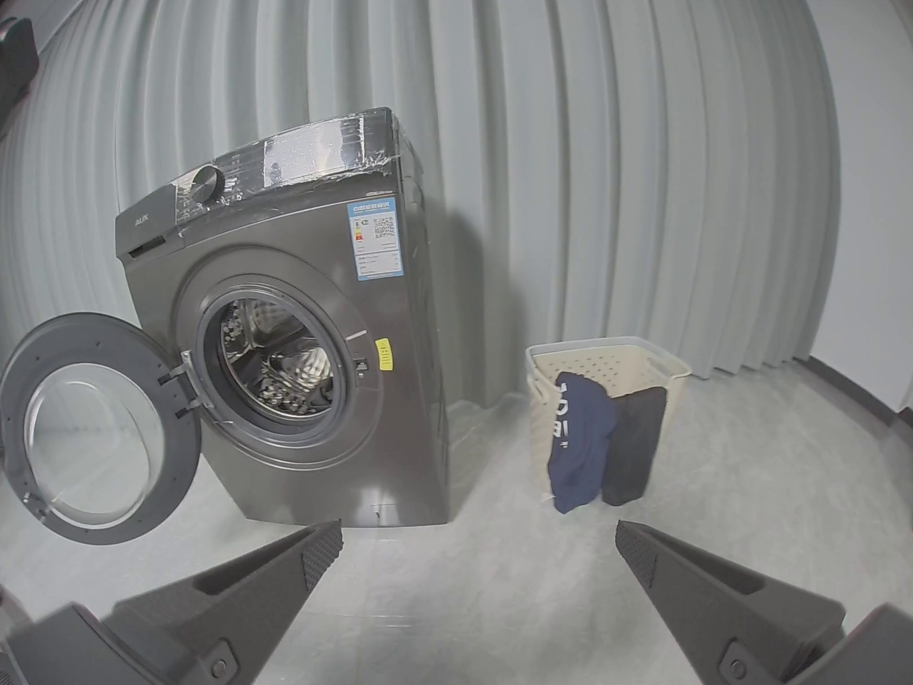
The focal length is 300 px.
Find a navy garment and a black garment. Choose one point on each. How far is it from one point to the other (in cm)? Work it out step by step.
Navy garment: at (582, 426), depth ≈ 53.8 cm
Black garment: at (639, 411), depth ≈ 58.0 cm
Difference across the image ≈ 15.1 cm
Depth difference = 58.0 - 53.8 = 4.2 cm
Straight-line distance = sqrt(difference across the image^2 + depth difference^2) = sqrt(15.1^2 + 4.2^2) = 15.7 cm
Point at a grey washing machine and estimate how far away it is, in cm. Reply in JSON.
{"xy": [283, 356], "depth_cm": 77.8}
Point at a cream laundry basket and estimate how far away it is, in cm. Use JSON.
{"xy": [624, 366], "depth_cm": 83.7}
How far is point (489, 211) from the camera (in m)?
0.823
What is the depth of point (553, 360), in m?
0.801
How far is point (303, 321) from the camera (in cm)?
42.7
